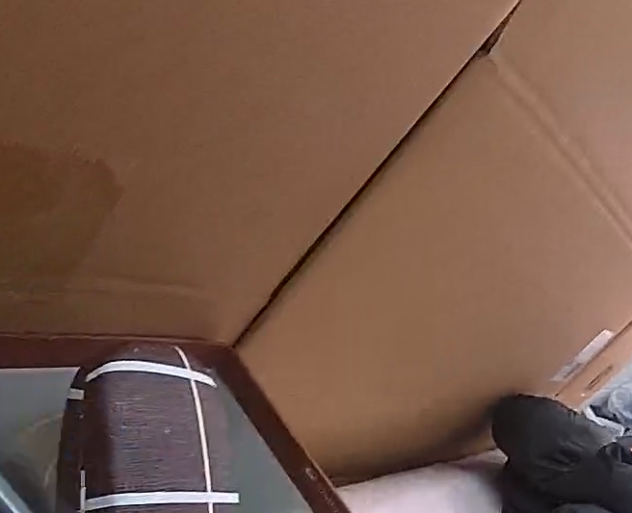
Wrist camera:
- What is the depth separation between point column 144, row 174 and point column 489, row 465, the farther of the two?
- 21 inches
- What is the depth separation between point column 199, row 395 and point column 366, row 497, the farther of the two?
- 13 inches
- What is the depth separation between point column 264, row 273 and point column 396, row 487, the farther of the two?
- 10 inches
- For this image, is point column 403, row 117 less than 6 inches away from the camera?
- no
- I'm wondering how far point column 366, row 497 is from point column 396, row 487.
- 2 inches
